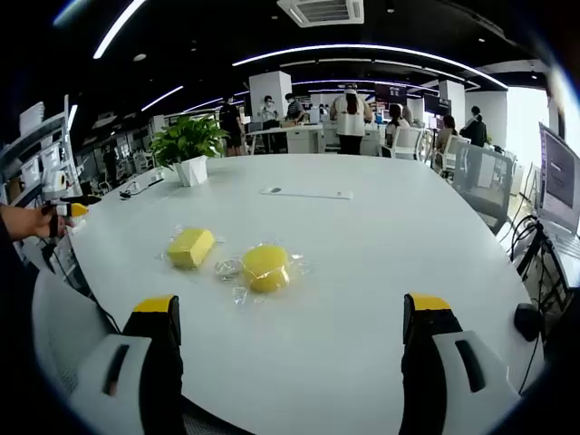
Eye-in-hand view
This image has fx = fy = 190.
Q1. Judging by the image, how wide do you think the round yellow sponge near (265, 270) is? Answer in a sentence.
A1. My estimate is 6.9 centimeters.

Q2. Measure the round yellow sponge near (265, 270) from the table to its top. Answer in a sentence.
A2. I'd say 3.7 centimeters.

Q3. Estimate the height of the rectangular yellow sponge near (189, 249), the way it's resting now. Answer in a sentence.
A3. It stands 4.0 centimeters high.

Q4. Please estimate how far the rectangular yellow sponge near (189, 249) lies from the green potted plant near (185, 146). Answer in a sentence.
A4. The distance is about 55.0 centimeters.

